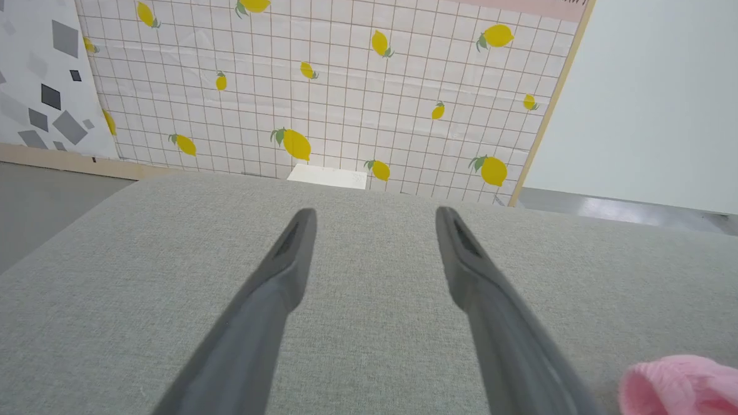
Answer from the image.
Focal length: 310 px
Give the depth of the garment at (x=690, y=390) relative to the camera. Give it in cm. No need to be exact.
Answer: 16
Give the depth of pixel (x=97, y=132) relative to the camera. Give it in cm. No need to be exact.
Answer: 90
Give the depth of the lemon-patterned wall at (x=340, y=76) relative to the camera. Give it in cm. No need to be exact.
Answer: 78
